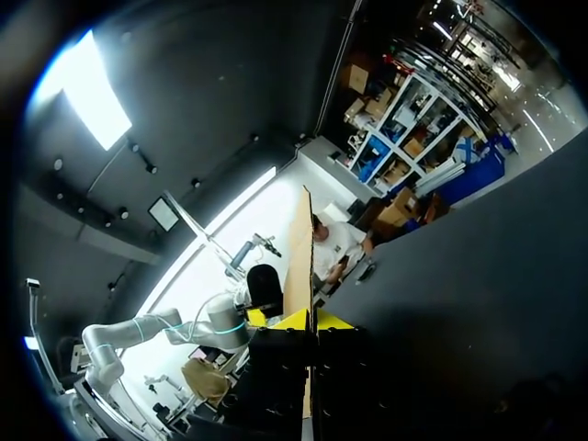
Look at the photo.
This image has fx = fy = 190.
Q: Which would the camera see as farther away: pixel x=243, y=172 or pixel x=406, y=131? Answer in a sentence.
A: Between pixel x=406, y=131 and pixel x=243, y=172, the one that lies farther from the camera is pixel x=243, y=172.
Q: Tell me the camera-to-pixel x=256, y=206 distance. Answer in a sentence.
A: Pixel x=256, y=206 lies at roughly 3.5 meters from the camera.
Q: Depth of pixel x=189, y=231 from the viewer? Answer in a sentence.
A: From where the picture was taken, pixel x=189, y=231 is about 3.1 meters away.
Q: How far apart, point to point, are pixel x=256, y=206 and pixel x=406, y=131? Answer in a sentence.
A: Going straight from pixel x=256, y=206 to pixel x=406, y=131 covers 2.8 meters.
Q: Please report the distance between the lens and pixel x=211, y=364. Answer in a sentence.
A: The distance from the camera to pixel x=211, y=364 is 2.0 meters.
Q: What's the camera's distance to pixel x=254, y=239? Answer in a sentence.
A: In this image, the depth of pixel x=254, y=239 is roughly 1.9 meters.
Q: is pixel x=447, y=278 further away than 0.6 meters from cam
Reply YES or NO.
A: NO.
